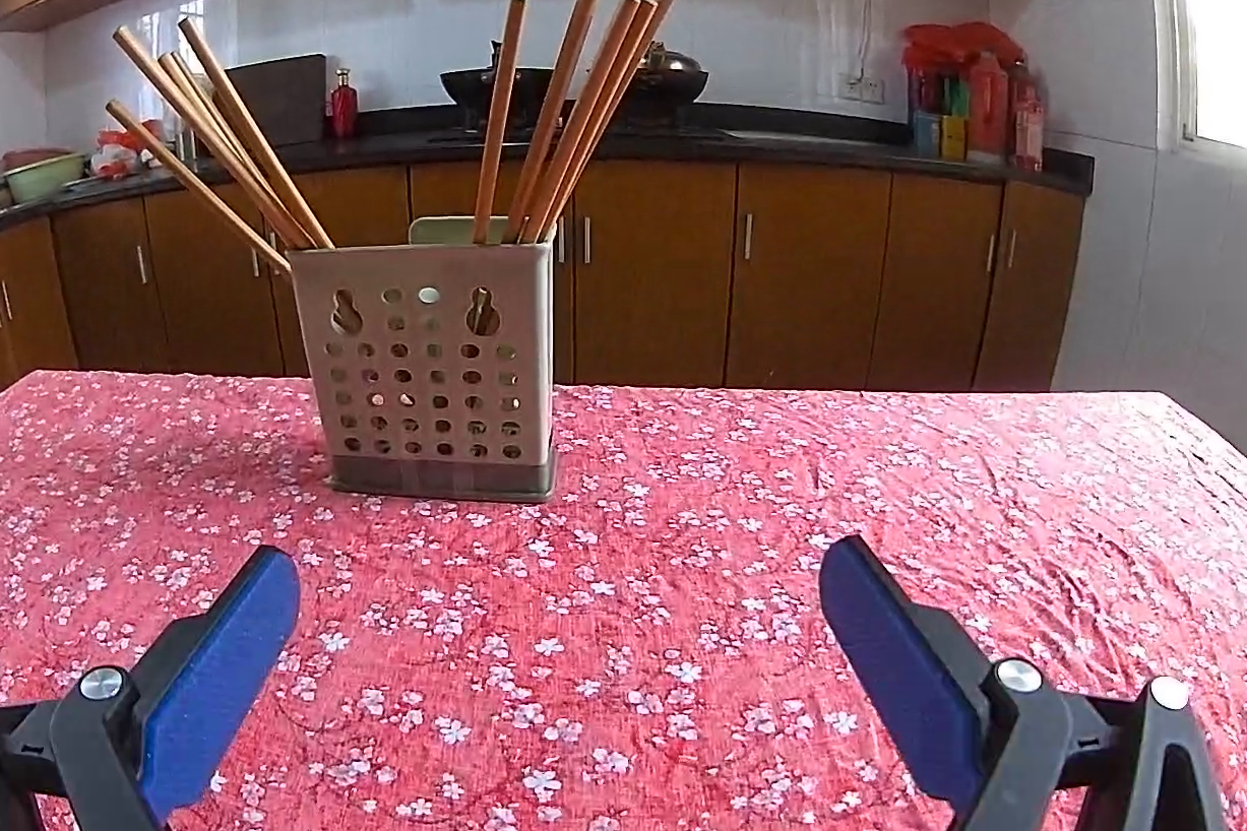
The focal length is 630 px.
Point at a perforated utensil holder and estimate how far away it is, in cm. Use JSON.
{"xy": [429, 337], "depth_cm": 30.3}
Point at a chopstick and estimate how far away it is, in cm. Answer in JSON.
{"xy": [581, 16], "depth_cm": 20.5}
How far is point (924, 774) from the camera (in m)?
0.06
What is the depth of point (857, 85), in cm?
177.7
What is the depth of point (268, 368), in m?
1.55
